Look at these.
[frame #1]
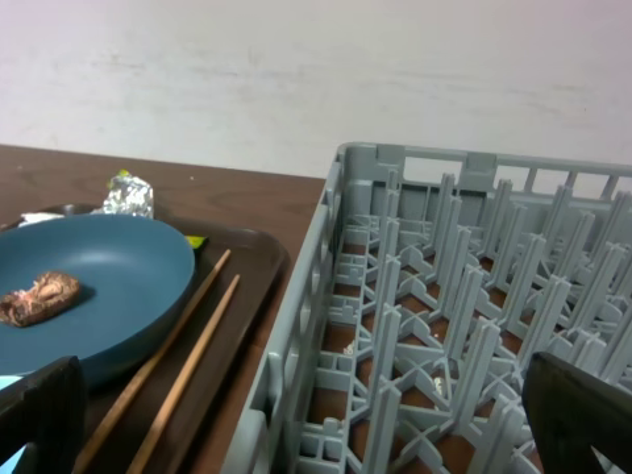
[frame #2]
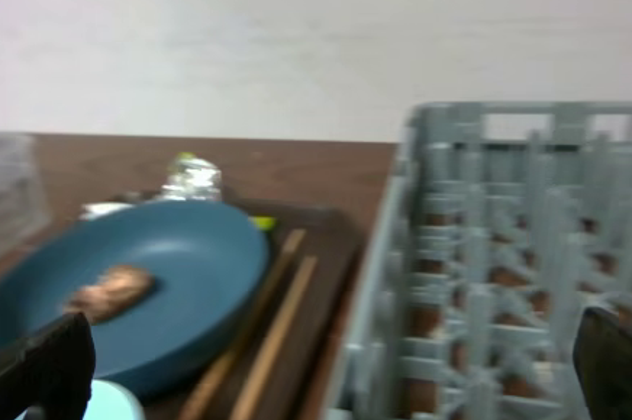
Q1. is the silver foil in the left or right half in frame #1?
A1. Left

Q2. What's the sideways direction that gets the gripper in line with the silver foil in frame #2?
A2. Left

